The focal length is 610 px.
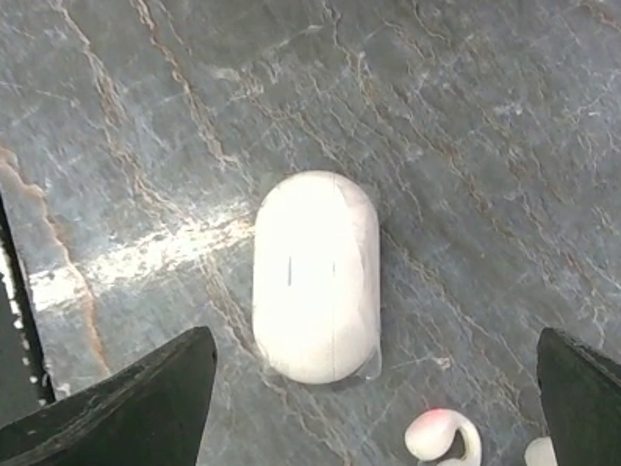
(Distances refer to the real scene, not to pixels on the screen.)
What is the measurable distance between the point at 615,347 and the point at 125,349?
0.544 feet

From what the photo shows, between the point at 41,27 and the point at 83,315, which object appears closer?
the point at 83,315

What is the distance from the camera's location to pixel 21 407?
0.205m

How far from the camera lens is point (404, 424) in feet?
0.649

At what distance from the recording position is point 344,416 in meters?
0.199

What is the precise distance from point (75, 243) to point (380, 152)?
0.109 meters

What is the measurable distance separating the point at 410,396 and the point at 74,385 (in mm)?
110

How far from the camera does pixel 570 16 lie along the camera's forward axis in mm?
224

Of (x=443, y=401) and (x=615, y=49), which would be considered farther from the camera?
(x=615, y=49)

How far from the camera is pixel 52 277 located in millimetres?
214

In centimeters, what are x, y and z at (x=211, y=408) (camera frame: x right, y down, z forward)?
(-3.2, 5.8, 20.3)

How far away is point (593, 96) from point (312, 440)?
159mm

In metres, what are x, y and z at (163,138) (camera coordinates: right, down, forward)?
(-0.050, -0.033, 0.222)

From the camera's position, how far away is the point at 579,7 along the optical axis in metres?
0.225

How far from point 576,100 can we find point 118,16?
170 millimetres

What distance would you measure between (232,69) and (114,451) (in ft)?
0.519

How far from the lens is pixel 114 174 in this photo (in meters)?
0.221

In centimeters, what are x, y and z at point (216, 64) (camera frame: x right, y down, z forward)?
(-3.3, -6.0, 22.7)

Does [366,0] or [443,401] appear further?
[366,0]

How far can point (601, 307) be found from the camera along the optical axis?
7.95 inches

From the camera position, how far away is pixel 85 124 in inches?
8.85
